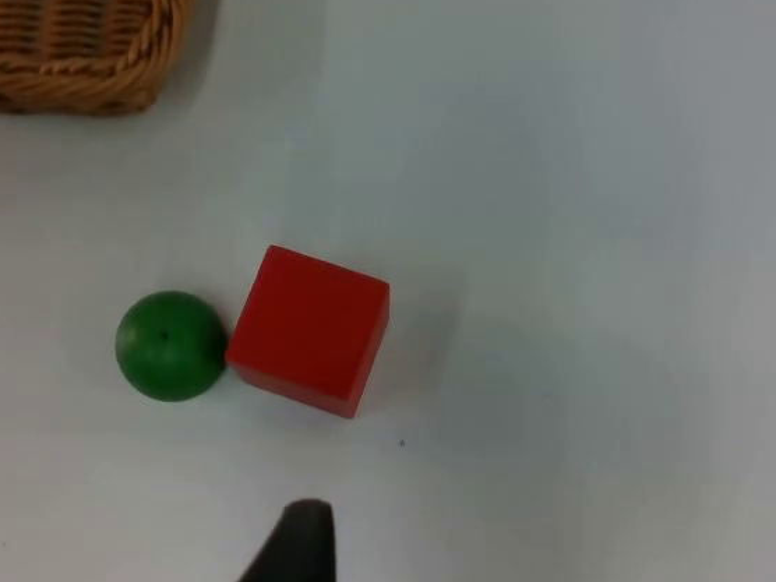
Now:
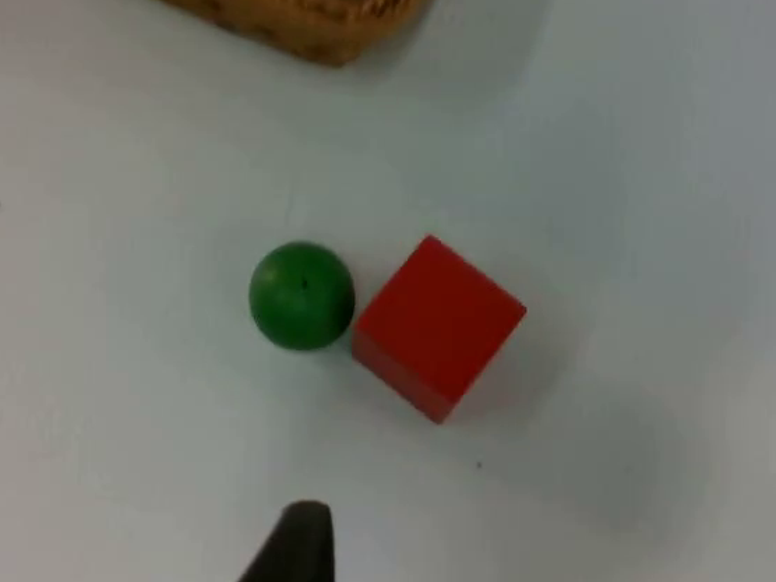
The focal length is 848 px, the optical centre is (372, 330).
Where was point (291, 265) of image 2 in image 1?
[148, 321]
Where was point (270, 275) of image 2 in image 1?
[131, 337]
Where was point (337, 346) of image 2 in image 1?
[226, 380]
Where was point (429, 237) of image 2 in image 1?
[271, 248]
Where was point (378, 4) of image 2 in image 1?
[143, 48]
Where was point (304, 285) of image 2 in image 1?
[168, 336]
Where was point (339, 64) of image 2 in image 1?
[141, 109]
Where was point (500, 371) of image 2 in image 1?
[392, 348]
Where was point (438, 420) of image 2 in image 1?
[349, 415]
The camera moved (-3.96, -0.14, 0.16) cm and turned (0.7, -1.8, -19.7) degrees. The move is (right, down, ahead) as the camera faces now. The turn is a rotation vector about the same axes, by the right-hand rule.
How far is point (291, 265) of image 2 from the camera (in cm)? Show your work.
Same point in image 1: (148, 321)
Lens distortion: small
Corrected for the turn = (148, 321) rotated by (-0.7, 1.8, 19.7) degrees = (190, 261)
Shift in x = 190 - 291 = -101 px
Pixels from centre = 190 - 372 = -182 px
Depth = (focal length * move right - pixels from centre * move ahead) / shift = (848 * (-3.96) - (-182) * 0.16) / (-101) = (-3358.08 - (-29.12)) / (-101) = -3328.96 / (-101) = 33.0 cm
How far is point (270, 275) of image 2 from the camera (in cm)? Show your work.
Same point in image 1: (131, 337)
Lens distortion: small
Corrected for the turn = (131, 337) rotated by (-0.7, 1.8, 19.7) degrees = (169, 271)
Shift in x = 169 - 270 = -101 px
Pixels from centre = 169 - 372 = -203 px
Depth = (focal length * move right - pixels from centre * move ahead) / shift = (848 * (-3.96) - (-203) * 0.16) / (-101) = (-3358.08 - (-32.48)) / (-101) = -3325.6 / (-101) = 32.9 cm
